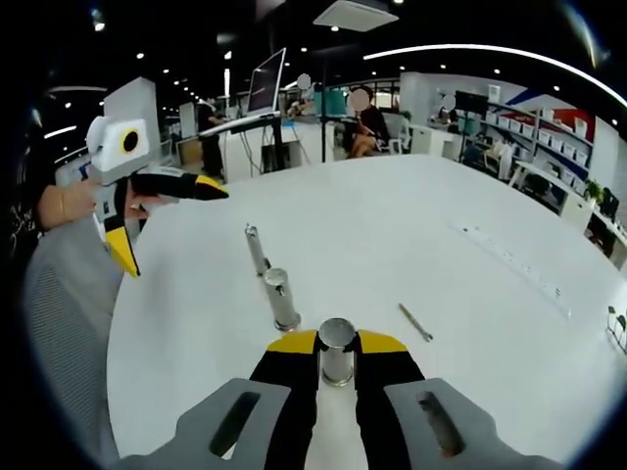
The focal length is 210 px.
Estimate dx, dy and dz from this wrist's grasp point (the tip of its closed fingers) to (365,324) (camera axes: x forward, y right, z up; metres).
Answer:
(0.058, 0.034, -0.019)

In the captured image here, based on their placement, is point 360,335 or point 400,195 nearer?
point 360,335

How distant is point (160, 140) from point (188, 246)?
4467 millimetres

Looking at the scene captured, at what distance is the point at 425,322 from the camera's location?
179 mm

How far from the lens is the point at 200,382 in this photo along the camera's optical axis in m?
0.12

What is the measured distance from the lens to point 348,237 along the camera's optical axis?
302 mm

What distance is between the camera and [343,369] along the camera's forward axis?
11.7cm

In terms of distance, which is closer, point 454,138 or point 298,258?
point 298,258

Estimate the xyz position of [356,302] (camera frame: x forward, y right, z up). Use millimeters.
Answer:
(207, 31, -65)

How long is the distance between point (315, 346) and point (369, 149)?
2.48m

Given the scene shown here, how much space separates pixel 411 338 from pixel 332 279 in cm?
11.0

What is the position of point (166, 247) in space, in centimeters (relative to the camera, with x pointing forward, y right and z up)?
(28.6, -28.0, -1.4)

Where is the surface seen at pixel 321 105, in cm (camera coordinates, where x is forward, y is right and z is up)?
(154.0, -3.4, 116.7)

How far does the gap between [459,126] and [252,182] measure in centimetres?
396.1

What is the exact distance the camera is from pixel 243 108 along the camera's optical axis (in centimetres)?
354.0

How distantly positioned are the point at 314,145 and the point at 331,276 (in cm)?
202.9

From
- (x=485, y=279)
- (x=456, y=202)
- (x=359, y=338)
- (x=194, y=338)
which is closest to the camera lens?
(x=359, y=338)

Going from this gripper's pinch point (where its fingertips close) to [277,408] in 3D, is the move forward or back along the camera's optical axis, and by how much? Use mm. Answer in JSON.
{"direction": "back", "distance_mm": 81}

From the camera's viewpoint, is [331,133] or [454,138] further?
[454,138]

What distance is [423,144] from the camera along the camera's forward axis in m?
2.86

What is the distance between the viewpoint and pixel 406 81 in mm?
3915

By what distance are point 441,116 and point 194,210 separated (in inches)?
191.87

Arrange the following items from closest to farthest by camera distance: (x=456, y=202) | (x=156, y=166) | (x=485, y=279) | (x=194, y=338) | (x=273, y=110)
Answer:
(x=194, y=338)
(x=156, y=166)
(x=485, y=279)
(x=456, y=202)
(x=273, y=110)

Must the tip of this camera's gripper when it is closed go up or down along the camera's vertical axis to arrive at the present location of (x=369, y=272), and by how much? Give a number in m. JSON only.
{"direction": "up", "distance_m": 0.022}

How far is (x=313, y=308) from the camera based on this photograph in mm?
201

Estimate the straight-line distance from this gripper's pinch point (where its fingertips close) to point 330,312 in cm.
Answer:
7.2

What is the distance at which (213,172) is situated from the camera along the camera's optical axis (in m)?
3.06
